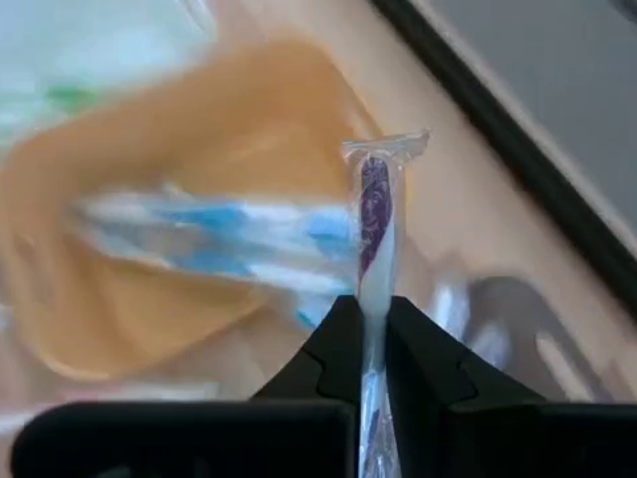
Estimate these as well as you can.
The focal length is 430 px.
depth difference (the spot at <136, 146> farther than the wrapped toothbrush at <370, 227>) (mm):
171
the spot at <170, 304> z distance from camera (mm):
284
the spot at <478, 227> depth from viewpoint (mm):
303
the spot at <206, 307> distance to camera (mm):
282
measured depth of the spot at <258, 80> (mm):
282
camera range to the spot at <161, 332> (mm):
280
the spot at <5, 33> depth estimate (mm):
312
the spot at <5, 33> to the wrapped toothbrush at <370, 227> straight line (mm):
343
